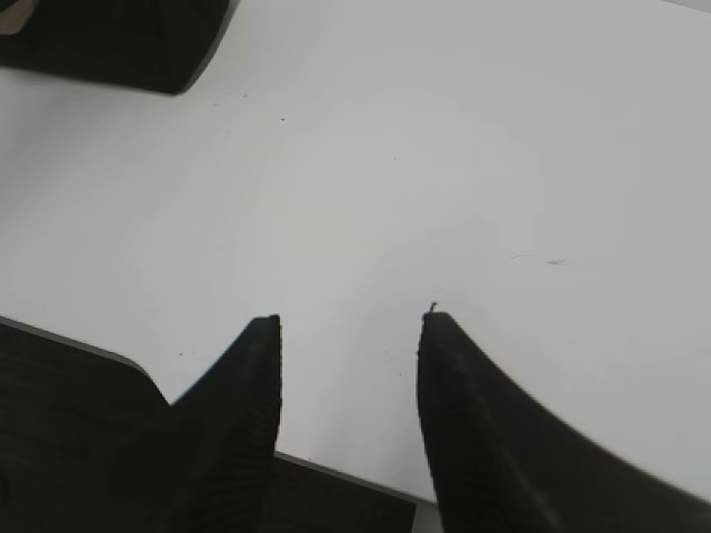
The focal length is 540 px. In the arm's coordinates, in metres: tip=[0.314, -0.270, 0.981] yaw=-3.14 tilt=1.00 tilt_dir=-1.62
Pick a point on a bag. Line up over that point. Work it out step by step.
Bag: at (122, 44)
Spot straight below the gripper: (317, 500)
Error right in the image ≈ -0.155 m
Error up in the image ≈ 0.312 m
Image right, in the arm's axes = (cos(yaw), sin(yaw)) = (cos(-3.14), sin(-3.14)) = (-1.000, -0.002)
Image up, in the arm's axes = (-sin(yaw), cos(yaw)) = (0.002, -1.000)
Move = error right * image right + error up * image up = -0.155 * (-1.000, -0.002) + 0.312 * (0.002, -1.000) = (0.156, -0.312) m
New position = tip + move = (0.314, -0.270) + (0.156, -0.312) = (0.470, -0.582) m
Distance to move = sqrt(0.156^2 + (-0.312)^2) = 0.349 m
Lined up before moving (within 0.02 m)? 0.349 >= 0.02, so no
